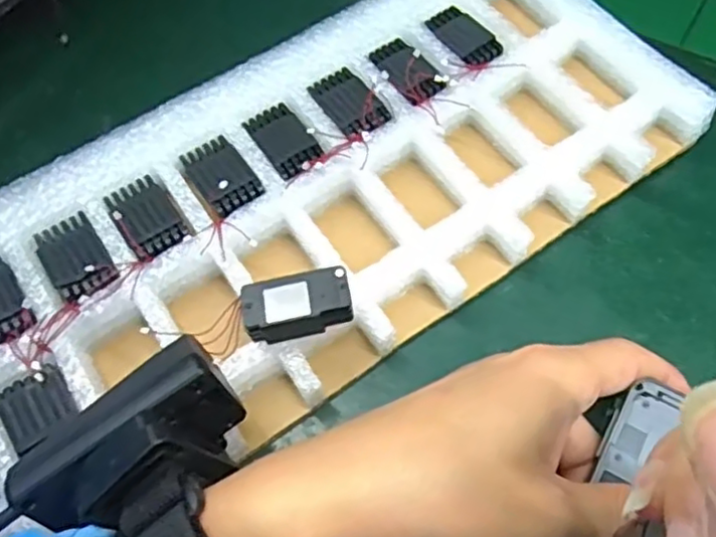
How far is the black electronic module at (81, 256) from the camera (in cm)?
27.5
